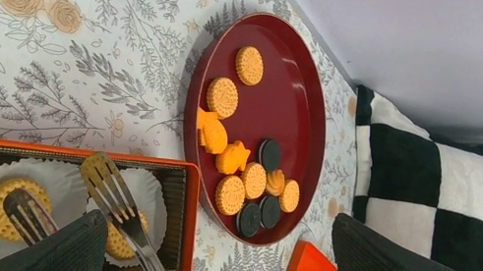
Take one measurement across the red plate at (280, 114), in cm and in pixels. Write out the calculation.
True size ~ 29.7 cm
Edges: (254, 14), (254, 243)
Size in the image = 243 - 14 = 229 px
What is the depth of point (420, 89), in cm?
81.3
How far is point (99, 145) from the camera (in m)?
0.387
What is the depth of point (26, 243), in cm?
31.8
